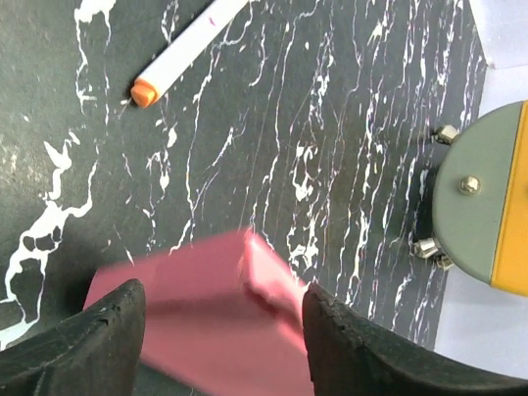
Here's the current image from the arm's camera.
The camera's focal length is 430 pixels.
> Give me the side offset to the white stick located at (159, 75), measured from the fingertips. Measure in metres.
Left by 0.029 m.
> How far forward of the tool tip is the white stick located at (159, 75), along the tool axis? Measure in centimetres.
9.7 cm.
